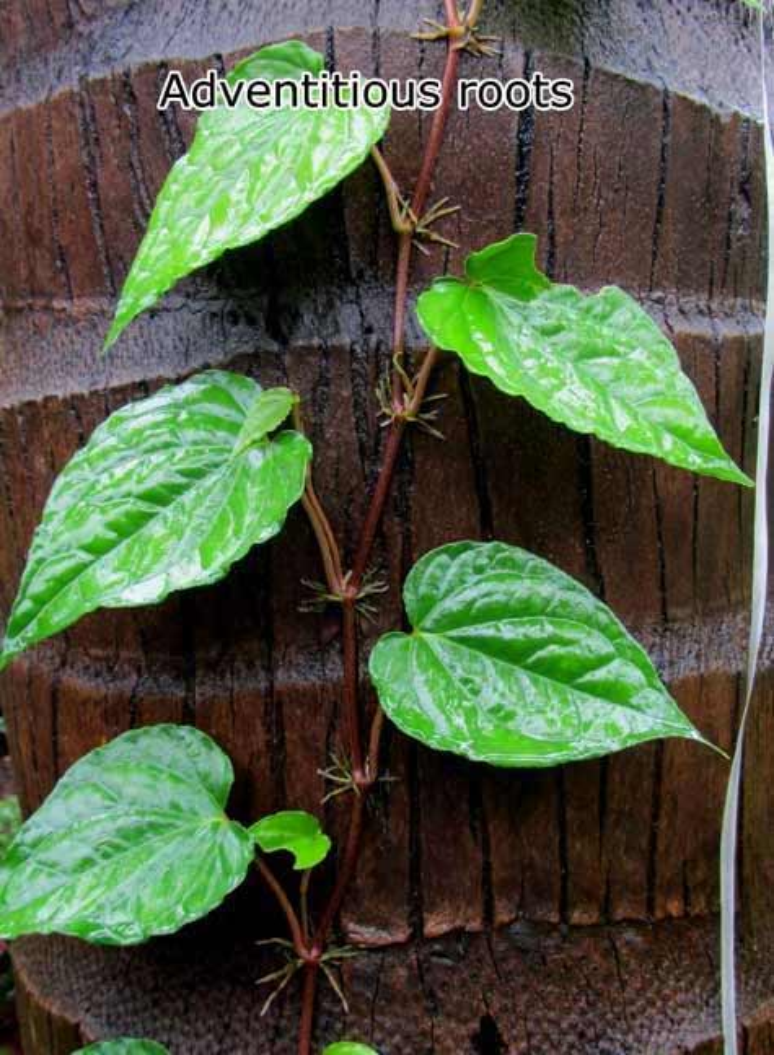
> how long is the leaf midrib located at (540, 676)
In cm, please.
8.3
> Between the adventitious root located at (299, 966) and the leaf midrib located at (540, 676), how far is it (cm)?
11.6
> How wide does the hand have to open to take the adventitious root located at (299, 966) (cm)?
3.1
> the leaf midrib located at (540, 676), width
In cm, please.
0.1
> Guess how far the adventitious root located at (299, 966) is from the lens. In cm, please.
42.0
